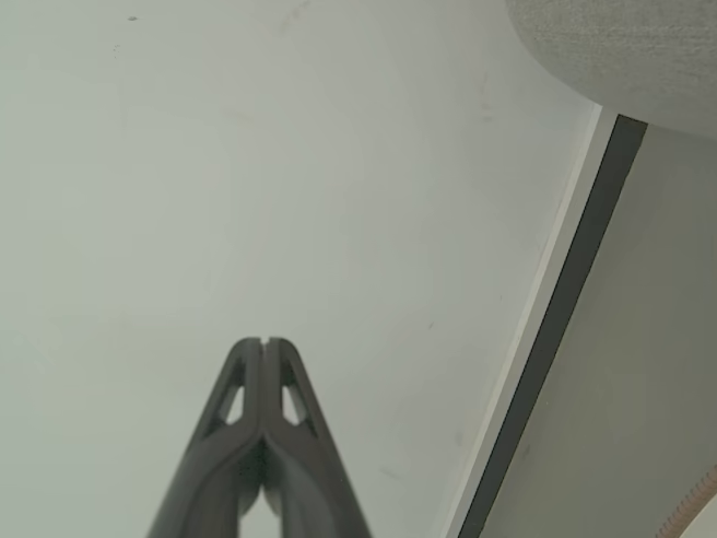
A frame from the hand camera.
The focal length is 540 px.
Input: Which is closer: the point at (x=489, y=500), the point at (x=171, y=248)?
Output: point at (x=171, y=248)
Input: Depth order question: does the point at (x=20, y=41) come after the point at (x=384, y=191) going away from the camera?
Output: no
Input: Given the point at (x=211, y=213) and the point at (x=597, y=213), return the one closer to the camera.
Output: point at (x=211, y=213)
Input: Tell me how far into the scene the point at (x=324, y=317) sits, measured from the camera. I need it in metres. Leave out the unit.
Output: 0.725
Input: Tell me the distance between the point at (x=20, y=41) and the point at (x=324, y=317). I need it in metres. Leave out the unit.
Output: 0.469
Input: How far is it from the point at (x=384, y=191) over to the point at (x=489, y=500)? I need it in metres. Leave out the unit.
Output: 0.586
